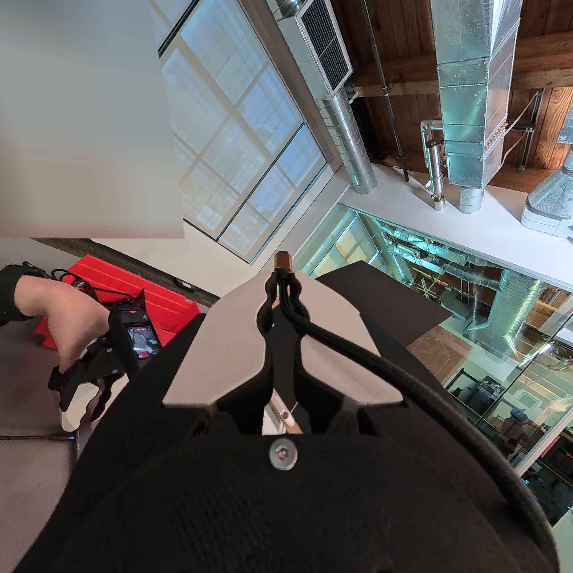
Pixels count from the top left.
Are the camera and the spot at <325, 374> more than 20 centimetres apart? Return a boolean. False
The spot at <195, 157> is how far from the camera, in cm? 275.5 centimetres.
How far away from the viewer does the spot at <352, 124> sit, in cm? 276.4 centimetres.
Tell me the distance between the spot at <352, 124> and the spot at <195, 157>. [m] 1.844 metres.
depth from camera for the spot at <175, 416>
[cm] 6.1 centimetres.
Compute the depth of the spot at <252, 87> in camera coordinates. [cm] 272.0 centimetres.
